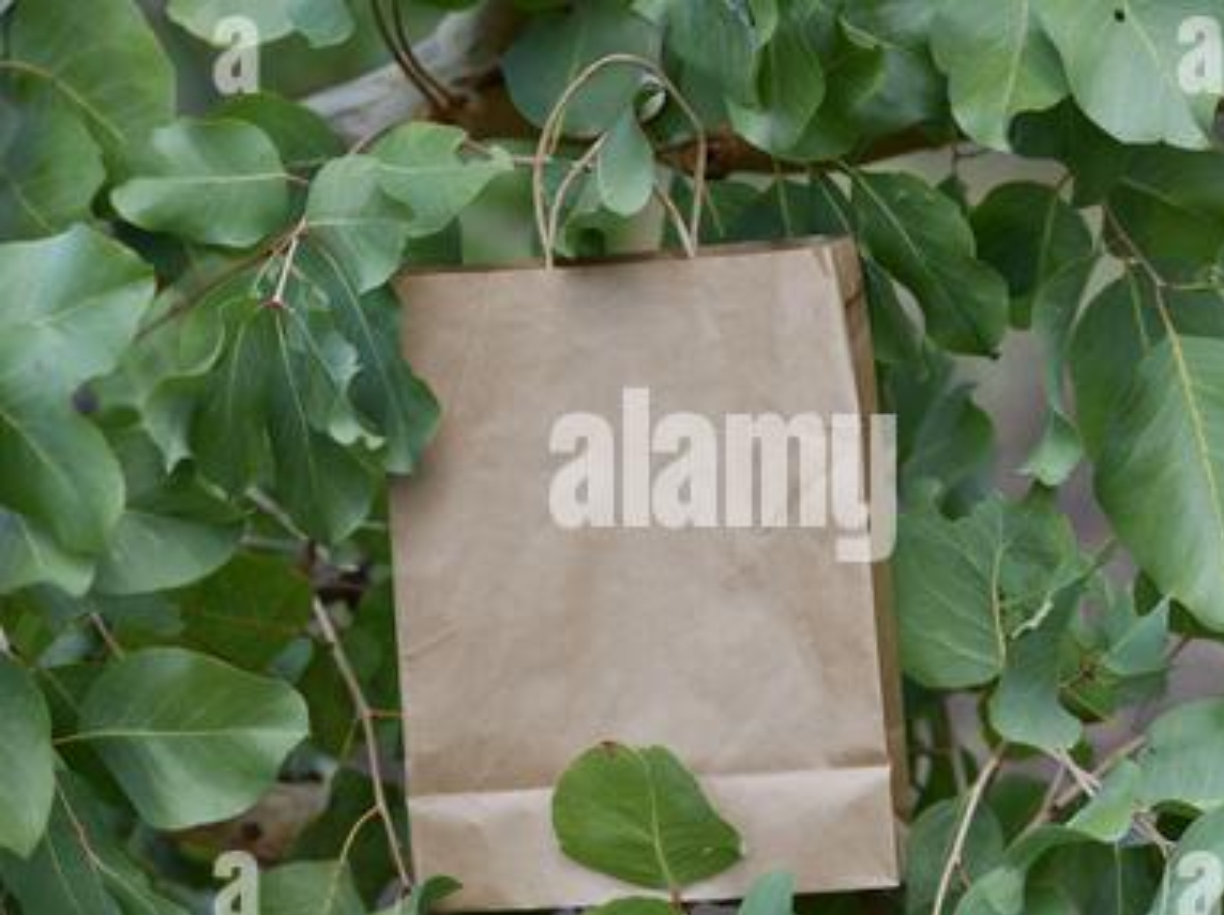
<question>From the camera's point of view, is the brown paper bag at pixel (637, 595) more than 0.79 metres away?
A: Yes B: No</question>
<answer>A: Yes</answer>
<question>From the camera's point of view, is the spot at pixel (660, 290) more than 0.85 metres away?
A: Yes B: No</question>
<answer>A: Yes</answer>
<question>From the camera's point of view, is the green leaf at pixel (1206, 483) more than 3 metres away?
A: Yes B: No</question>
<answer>B: No</answer>
